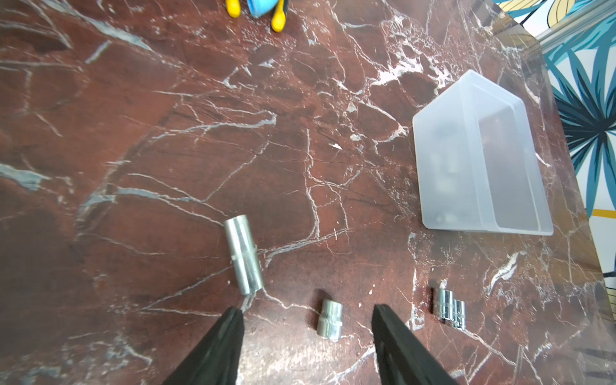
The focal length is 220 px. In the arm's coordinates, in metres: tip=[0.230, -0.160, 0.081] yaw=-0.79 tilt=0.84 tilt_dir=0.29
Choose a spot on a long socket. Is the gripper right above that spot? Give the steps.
Long socket: pixel (243, 255)
Where the gripper would land: (262, 288)
Offset right in the image ≈ -0.017 m
Offset up in the image ≈ 0.023 m
Image right, in the arm's axes = (cos(yaw), sin(yaw)) = (cos(-0.79), sin(-0.79)) = (0.704, -0.710)
Image up, in the arm's axes = (-sin(yaw), cos(yaw)) = (0.710, 0.704)
Move = offset right · image right + offset up · image up = -0.017 · (0.704, -0.710) + 0.023 · (0.710, 0.704) = (0.004, 0.028) m
New position = tip + move = (0.230, -0.160) + (0.004, 0.028) = (0.234, -0.132) m
Length of the move = √(0.004² + 0.028²) = 0.028 m
Lined up (within 0.02 m)? 0.028 ≥ 0.02, so no
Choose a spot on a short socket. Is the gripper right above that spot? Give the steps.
Short socket: pixel (329, 320)
Where the gripper would land: (262, 288)
Offset right in the image ≈ 0.048 m
Offset up in the image ≈ -0.021 m
Image right, in the arm's axes = (cos(yaw), sin(yaw)) = (cos(-0.79), sin(-0.79)) = (0.704, -0.710)
Image up, in the arm's axes = (-sin(yaw), cos(yaw)) = (0.710, 0.704)
Move = offset right · image right + offset up · image up = 0.048 · (0.704, -0.710) + (-0.021) · (0.710, 0.704) = (0.019, -0.049) m
New position = tip + move = (0.230, -0.160) + (0.019, -0.049) = (0.249, -0.209) m
Length of the move = √(0.019² + (-0.049)²) = 0.053 m
Lined up (within 0.02 m)? 0.053 ≥ 0.02, so no
